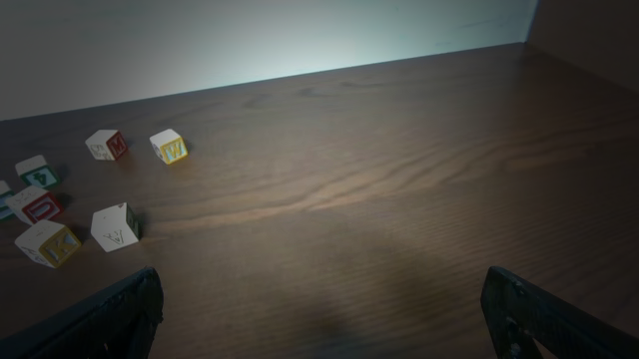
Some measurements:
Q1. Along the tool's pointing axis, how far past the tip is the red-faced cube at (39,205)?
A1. 22.1 centimeters

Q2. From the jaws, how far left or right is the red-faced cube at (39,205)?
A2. 29.3 centimeters left

